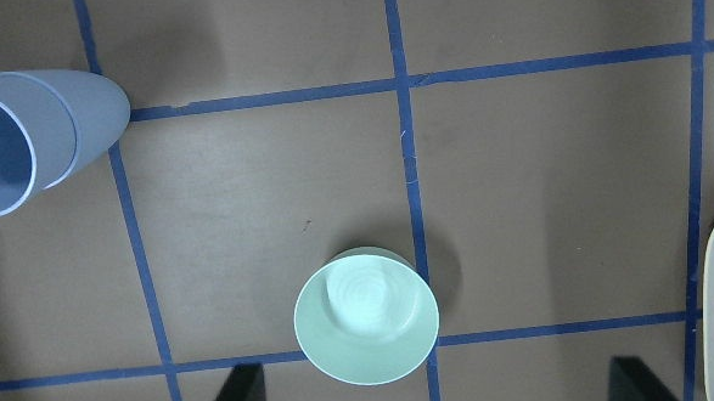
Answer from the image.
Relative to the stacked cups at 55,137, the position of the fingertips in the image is lower.
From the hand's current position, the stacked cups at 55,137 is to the left.
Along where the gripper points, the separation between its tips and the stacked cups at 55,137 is 8 in.
